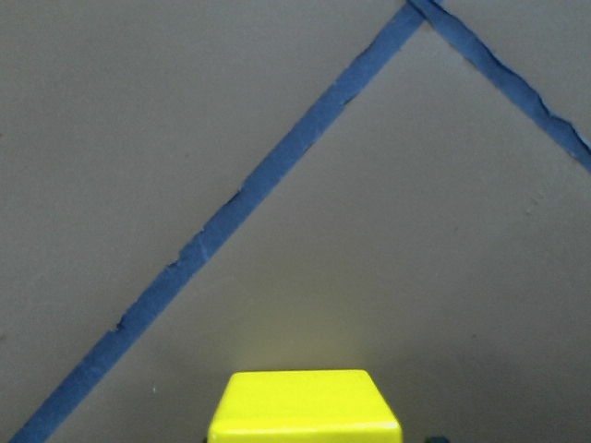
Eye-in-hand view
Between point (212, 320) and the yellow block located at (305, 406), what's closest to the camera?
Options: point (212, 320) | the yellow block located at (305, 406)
the yellow block located at (305, 406)

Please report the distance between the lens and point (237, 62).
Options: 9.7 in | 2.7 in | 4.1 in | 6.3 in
6.3 in

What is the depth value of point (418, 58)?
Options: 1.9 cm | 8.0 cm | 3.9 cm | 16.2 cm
16.2 cm

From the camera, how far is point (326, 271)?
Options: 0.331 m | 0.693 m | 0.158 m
0.158 m

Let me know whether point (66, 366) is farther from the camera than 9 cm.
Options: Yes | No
Yes

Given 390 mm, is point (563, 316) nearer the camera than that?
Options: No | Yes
Yes

